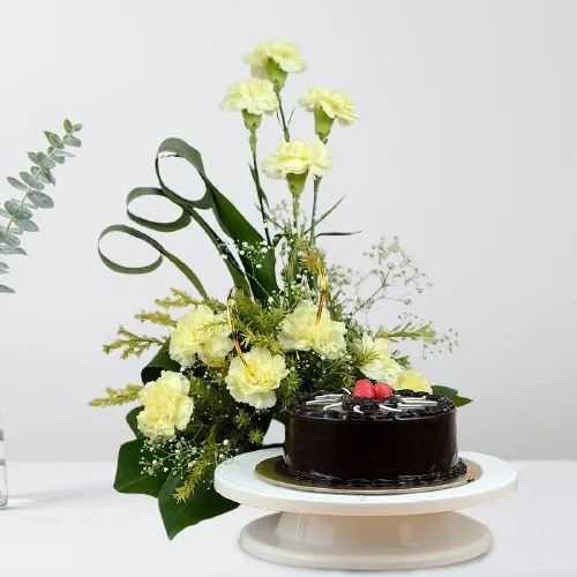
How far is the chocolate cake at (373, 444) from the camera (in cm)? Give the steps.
Edge pixels: (283, 443), (457, 443)
Actual span ~ 15.8 cm
Apparent span = 457 - 283 = 174 px
Focal length ~ 1830 px
Distance = focal length * actual span / apparent span = 1830 * 15.8 / 174 = 166.2 cm
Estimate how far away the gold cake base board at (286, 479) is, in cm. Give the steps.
Edge pixels: (254, 473), (479, 476)
Actual span ~ 20.1 cm
Apparent span = sqrt((479 - 254)**2 + (476 - 473)**2) = 225 px
Distance = focal length * actual span / apparent span = 1830 * 20.1 / 225 = 163.5 cm
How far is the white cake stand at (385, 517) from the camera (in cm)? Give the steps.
Edge pixels: (214, 485), (514, 491)
Actual span ~ 27.0 cm
Apparent span = sqrt((514 - 214)**2 + (491 - 485)**2) = 300 px
Distance = focal length * actual span / apparent span = 1830 * 27.0 / 300 = 164.7 cm
